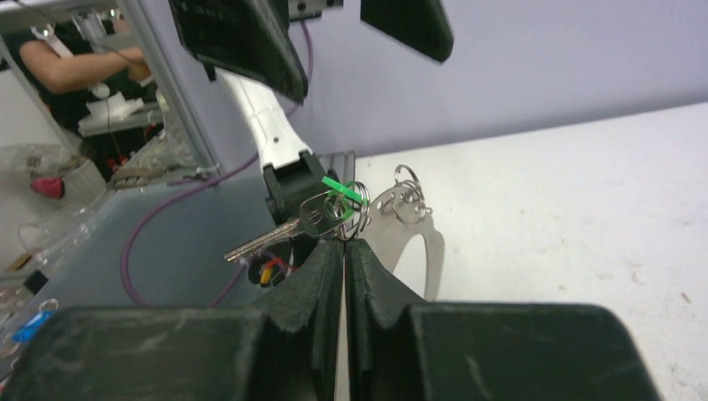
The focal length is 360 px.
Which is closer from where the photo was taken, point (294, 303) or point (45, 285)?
point (294, 303)

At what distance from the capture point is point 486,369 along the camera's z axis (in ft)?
0.10

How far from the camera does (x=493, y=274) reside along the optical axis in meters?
0.43

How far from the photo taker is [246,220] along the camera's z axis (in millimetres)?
618

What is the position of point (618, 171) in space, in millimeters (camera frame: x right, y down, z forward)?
(404, -43, 542)

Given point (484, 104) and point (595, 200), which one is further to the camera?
point (484, 104)

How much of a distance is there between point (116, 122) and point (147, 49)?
74.6 cm

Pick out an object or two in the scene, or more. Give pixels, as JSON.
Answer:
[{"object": "keys", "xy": [313, 213]}]

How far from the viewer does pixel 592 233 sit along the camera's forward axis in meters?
0.45

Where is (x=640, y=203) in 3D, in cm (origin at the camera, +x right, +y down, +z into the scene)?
(38.8, 0.5, 48.0)

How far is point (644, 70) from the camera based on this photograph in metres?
0.63

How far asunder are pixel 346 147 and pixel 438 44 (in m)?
0.56

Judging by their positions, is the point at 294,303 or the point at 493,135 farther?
the point at 493,135

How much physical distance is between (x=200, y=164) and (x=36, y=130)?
7.838ft

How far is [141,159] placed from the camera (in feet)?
3.07

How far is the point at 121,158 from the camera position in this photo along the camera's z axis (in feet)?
4.43

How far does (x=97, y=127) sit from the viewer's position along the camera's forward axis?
1220mm

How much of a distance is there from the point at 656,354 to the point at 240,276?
47.2 centimetres
